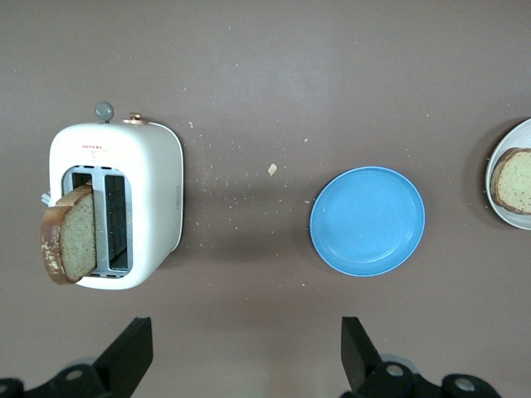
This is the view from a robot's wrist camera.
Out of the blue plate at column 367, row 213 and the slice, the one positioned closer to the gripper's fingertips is the slice.
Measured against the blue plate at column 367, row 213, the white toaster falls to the left in the image.
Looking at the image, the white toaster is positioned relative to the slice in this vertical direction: up.
